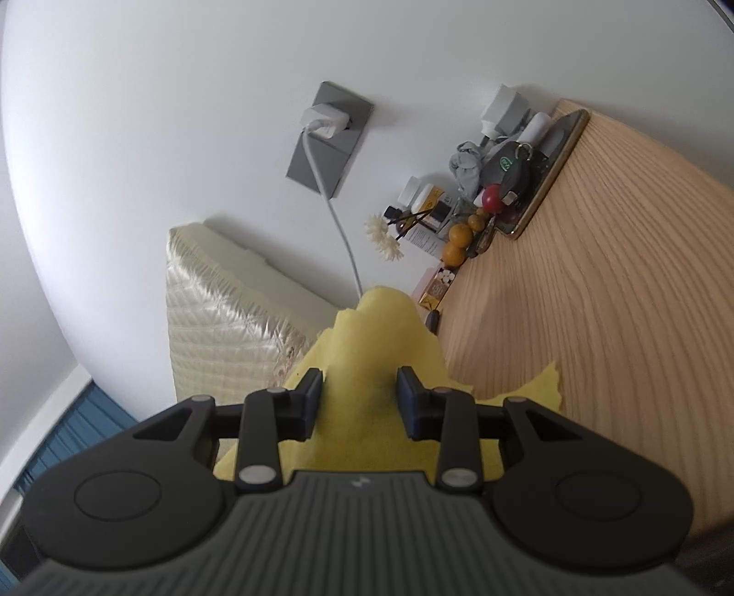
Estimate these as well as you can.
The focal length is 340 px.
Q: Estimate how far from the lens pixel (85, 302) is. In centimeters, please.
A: 118.2 centimeters from the camera.
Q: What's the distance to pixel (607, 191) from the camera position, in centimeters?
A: Somewhere near 14.3 centimeters.
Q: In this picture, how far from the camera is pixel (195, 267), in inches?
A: The camera is 22.1 inches from pixel (195, 267).
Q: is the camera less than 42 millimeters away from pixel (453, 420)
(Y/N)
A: N
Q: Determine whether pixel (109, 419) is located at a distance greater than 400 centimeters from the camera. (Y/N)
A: N
